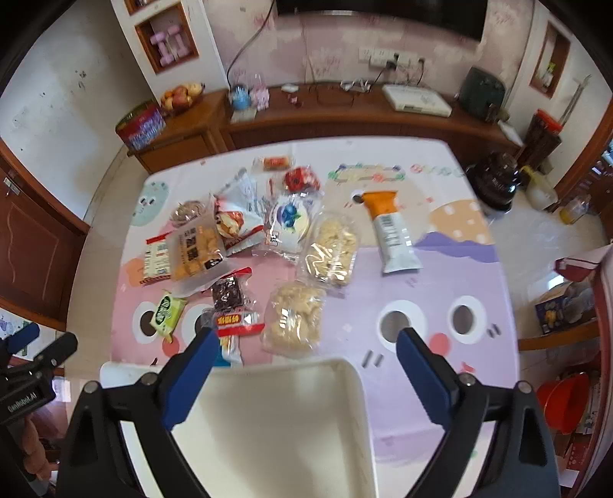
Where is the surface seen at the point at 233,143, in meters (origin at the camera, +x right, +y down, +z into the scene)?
(-0.381, -0.621, 1.055)

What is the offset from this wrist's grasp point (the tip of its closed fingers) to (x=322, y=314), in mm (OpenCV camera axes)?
(17, 25, 150)

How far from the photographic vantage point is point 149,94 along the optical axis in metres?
1.784

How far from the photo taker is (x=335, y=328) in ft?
0.907

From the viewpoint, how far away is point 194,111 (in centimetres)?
87.4

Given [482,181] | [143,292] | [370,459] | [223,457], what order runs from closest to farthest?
[370,459] → [223,457] → [143,292] → [482,181]

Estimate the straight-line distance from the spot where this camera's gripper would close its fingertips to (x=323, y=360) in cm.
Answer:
8.5

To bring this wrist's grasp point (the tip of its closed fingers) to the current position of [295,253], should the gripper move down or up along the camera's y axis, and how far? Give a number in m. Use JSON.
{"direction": "up", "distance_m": 0.050}

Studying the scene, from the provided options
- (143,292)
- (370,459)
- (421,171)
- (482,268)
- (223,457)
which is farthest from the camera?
(421,171)

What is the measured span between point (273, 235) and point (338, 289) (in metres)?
0.106

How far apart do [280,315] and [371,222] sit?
0.182 m

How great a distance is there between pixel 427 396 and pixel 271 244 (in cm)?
24.7

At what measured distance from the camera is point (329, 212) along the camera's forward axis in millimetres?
335

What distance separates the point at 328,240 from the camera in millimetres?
287

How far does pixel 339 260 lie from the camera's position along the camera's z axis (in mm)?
277

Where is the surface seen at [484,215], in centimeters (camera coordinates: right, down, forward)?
(102.9, -28.4, 106.0)

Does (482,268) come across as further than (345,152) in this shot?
No

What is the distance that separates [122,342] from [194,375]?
34.5 centimetres

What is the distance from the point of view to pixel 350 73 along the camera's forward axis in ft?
3.274

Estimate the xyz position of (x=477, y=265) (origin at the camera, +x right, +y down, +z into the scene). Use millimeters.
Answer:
(256, 3, 285)

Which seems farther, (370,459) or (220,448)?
(220,448)

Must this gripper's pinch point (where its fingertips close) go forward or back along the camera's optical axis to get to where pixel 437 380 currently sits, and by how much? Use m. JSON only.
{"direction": "back", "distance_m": 0.060}

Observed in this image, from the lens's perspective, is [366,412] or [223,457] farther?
[223,457]

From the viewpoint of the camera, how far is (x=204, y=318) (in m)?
0.296

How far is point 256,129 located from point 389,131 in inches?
25.54

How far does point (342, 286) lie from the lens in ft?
0.969

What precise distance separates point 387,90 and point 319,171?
3.328 ft
